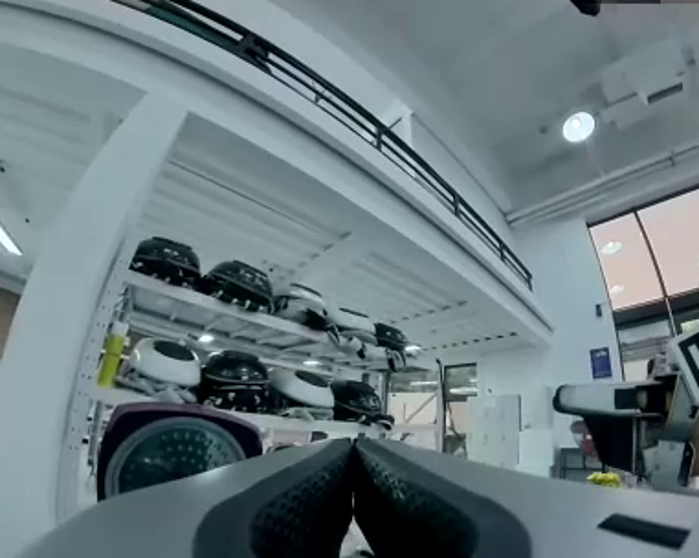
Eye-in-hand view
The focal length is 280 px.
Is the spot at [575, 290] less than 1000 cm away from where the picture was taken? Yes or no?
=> yes
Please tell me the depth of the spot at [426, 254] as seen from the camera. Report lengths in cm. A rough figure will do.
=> 210
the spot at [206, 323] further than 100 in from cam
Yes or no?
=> no
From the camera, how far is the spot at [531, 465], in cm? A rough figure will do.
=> 321
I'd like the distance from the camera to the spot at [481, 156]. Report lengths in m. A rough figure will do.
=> 4.32
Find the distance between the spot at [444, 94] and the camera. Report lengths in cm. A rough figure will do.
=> 371
